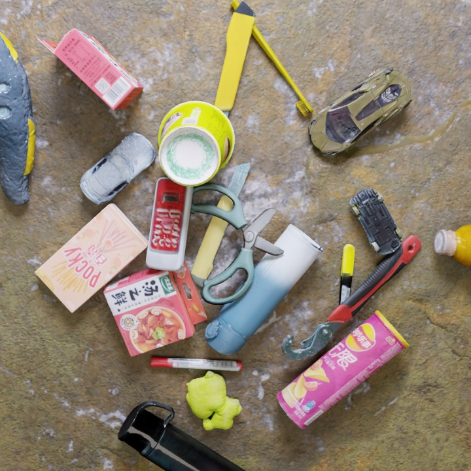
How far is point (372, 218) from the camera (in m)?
0.888
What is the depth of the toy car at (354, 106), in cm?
86.2
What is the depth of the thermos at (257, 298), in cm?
90.3
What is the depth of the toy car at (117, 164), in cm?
86.7
